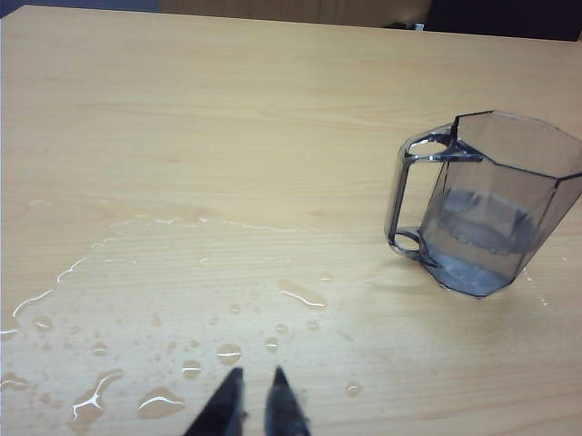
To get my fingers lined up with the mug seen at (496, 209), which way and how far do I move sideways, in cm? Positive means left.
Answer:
-12.2
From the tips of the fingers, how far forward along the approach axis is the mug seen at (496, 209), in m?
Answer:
0.149
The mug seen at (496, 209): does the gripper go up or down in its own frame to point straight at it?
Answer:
down
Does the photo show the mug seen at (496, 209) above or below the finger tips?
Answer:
above
